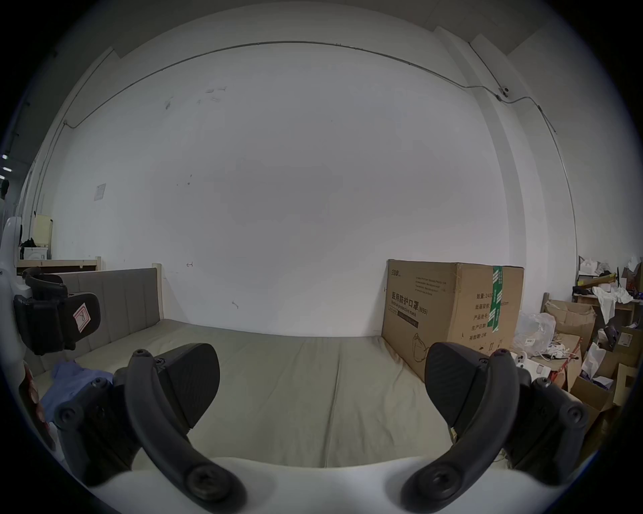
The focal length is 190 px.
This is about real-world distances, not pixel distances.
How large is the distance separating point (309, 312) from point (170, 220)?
1120 mm

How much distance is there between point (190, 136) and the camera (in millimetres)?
1022

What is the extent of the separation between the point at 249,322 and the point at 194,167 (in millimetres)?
1108

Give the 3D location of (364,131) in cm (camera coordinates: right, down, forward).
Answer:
(30.3, -88.1, 111.7)

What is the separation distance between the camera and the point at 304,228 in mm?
1097

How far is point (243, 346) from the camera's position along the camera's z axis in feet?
2.77

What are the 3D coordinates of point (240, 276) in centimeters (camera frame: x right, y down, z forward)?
(-48.1, 11.4, 106.0)

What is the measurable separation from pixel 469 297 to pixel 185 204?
1600 mm

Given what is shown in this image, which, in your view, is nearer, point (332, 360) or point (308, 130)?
point (332, 360)

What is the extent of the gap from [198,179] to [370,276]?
50.83 inches

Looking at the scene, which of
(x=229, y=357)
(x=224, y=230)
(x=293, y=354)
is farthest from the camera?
(x=224, y=230)

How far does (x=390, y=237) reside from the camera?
1140mm

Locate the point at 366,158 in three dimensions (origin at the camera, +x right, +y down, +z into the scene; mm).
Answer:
(294, -648, 1122)

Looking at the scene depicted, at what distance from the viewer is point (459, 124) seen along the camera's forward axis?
116.5cm

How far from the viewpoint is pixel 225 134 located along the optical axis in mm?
1049

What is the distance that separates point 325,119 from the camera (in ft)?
3.61

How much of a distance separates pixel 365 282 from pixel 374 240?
0.27m

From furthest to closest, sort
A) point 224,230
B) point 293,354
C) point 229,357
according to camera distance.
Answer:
point 224,230, point 293,354, point 229,357

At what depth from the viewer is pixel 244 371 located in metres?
0.63

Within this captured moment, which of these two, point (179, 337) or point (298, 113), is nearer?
point (179, 337)

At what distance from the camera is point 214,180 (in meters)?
1.05

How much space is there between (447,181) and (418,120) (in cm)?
55.7

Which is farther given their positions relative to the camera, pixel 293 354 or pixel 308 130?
pixel 308 130
